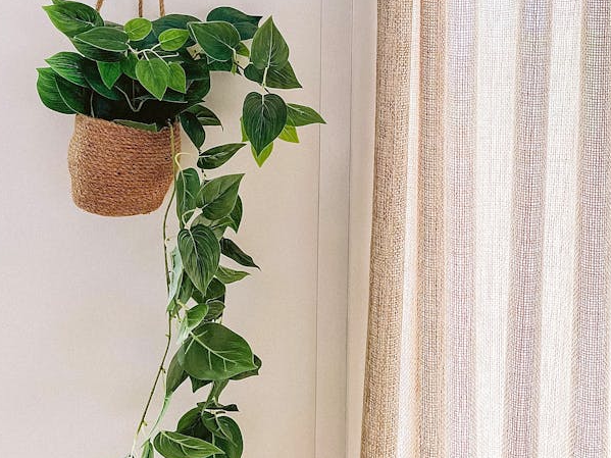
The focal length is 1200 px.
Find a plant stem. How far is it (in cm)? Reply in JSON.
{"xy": [168, 285], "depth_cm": 165.8}
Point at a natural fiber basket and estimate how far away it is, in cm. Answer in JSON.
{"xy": [119, 167], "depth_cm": 155.3}
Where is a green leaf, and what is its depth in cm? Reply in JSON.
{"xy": [216, 353], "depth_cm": 153.0}
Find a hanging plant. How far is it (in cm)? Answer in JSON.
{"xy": [147, 169], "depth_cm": 157.4}
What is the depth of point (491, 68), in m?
1.60
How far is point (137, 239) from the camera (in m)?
1.73
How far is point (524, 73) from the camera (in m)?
1.54
